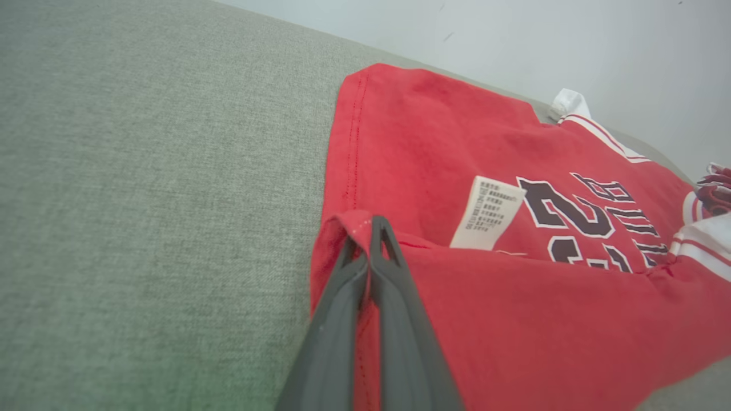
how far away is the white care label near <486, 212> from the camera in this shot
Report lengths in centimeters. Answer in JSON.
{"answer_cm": 12.2}
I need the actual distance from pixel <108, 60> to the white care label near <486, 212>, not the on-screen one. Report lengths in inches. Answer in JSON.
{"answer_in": 8.8}
